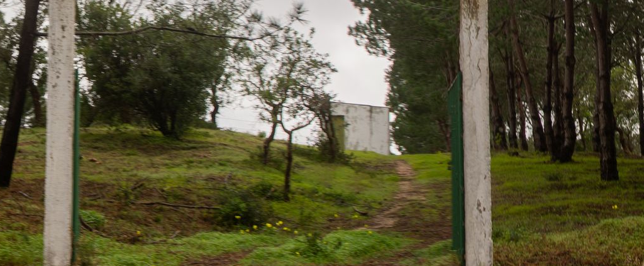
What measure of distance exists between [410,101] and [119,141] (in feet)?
99.5

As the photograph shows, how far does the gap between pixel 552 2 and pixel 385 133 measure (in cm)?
1551

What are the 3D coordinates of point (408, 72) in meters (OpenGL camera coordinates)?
(3.64, 2.56, -37.77)

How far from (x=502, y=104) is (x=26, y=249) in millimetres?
43648

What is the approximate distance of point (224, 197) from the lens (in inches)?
546

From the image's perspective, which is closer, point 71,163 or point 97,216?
point 71,163

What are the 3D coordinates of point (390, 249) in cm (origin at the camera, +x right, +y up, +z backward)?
(81, -139, -1077)

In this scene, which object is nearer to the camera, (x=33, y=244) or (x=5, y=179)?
(x=33, y=244)

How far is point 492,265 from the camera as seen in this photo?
7999mm

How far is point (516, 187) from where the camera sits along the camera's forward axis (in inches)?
752

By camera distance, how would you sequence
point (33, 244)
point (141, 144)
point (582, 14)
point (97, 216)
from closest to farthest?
point (33, 244) < point (97, 216) < point (141, 144) < point (582, 14)

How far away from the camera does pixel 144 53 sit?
70.6ft

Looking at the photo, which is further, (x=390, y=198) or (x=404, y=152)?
(x=404, y=152)

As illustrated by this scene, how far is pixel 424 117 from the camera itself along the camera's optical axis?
175 ft

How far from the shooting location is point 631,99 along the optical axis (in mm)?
48159

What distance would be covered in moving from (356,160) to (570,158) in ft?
20.3

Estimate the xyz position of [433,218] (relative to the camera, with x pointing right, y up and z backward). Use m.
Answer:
(1.81, -1.40, -14.79)

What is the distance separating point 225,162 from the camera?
19433 millimetres

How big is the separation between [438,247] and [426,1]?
18.8 m

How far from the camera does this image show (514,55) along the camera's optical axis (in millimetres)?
35691

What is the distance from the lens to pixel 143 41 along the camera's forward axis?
21.5m

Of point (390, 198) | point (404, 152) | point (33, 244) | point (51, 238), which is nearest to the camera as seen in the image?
point (51, 238)

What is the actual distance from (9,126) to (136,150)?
22.9ft
